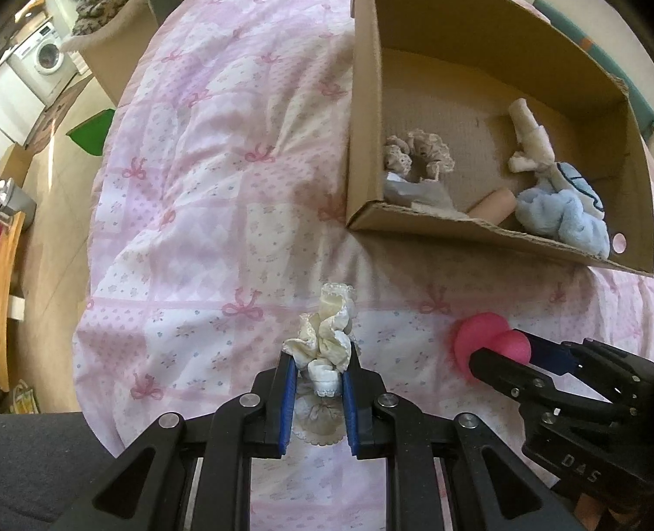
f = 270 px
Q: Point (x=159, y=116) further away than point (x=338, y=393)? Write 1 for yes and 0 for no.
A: 1
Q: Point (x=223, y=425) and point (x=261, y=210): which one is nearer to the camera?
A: Point (x=223, y=425) is closer.
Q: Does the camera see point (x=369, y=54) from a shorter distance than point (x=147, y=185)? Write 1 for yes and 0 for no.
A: 1
